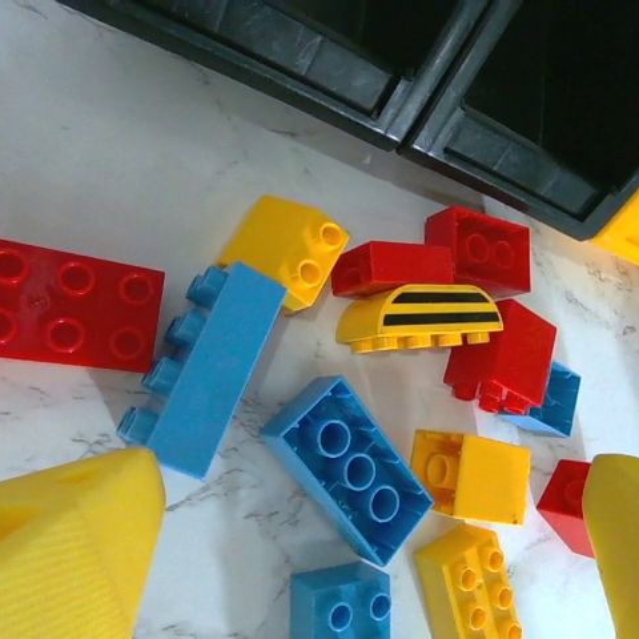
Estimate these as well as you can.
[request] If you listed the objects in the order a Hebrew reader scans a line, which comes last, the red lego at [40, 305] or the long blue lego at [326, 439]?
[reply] the red lego
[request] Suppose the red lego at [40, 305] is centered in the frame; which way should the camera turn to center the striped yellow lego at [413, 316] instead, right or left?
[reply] right
